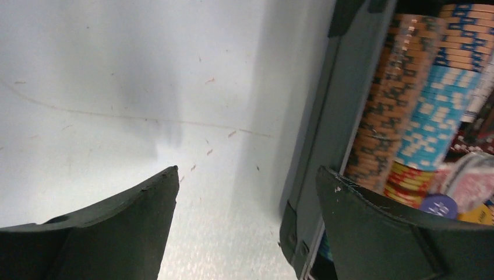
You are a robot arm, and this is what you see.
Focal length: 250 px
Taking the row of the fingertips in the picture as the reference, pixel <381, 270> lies below it.
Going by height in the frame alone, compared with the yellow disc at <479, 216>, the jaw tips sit higher.
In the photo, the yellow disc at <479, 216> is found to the right of the gripper.
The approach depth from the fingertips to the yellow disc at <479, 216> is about 1.5 centimetres.
